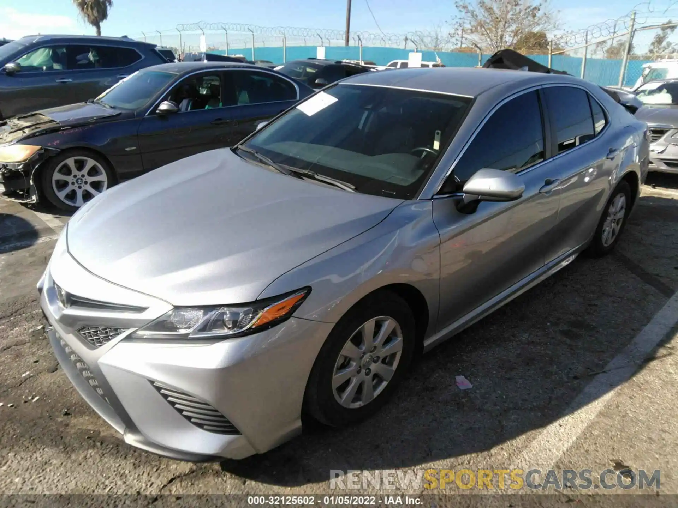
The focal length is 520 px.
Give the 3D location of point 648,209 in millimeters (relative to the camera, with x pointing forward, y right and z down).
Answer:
(6312, 3739, -540)

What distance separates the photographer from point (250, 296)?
2.04 metres

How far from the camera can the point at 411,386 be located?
293 centimetres

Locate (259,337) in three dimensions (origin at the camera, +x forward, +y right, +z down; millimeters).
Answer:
(2008, -308, 320)

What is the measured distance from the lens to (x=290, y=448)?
97.1 inches

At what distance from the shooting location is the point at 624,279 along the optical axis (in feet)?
14.2

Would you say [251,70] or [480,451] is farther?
[251,70]

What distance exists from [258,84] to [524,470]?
225 inches

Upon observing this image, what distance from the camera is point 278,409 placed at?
215cm

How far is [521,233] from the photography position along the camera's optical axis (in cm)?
324

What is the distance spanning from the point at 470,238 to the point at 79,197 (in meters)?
4.52

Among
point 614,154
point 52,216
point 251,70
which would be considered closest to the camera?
point 614,154

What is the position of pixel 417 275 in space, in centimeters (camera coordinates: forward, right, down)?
(257, 38, 11)

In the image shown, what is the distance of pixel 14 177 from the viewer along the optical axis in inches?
210

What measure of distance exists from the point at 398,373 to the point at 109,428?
1.46 metres

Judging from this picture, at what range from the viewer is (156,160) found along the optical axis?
5.95m

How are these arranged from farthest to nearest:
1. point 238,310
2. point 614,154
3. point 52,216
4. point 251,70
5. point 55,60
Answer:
1. point 55,60
2. point 251,70
3. point 52,216
4. point 614,154
5. point 238,310

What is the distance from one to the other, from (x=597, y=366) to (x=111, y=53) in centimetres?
856

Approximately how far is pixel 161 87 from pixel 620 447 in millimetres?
5722

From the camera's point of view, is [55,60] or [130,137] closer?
[130,137]

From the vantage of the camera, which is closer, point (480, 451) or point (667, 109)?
point (480, 451)

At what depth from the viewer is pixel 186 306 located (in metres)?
2.02

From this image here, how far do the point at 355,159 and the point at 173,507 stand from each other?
6.50 ft
